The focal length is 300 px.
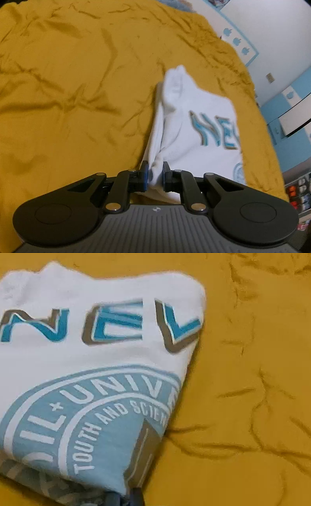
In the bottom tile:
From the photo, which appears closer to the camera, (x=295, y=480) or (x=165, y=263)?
(x=295, y=480)

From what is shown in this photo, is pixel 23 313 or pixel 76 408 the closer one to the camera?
pixel 76 408

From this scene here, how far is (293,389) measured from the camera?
0.284 metres

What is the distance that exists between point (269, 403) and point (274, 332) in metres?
0.155

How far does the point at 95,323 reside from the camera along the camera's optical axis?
0.765ft

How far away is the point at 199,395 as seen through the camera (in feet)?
0.854

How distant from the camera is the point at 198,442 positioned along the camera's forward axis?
0.217 m

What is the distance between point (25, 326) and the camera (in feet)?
0.726

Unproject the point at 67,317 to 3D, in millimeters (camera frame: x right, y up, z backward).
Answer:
(-72, 53, -238)

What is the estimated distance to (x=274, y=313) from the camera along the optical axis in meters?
0.433

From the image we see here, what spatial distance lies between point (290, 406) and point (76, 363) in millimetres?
196

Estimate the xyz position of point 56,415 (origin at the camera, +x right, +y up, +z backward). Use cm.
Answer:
(-5.4, -1.9, -15.7)

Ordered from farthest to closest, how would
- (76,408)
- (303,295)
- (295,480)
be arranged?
(303,295) > (295,480) > (76,408)

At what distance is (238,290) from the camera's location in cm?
49.8

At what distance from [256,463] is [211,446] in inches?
1.45

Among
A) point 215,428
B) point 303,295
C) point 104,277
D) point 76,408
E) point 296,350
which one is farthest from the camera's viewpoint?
point 303,295

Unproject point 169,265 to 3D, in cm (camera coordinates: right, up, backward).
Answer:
(3.1, 22.6, -55.7)

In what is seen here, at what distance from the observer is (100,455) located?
0.458ft

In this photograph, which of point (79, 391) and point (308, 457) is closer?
point (79, 391)

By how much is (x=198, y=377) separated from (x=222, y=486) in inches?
4.58

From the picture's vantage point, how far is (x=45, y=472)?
13.7cm

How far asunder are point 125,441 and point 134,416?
20 millimetres

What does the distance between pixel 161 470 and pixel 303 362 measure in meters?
0.239
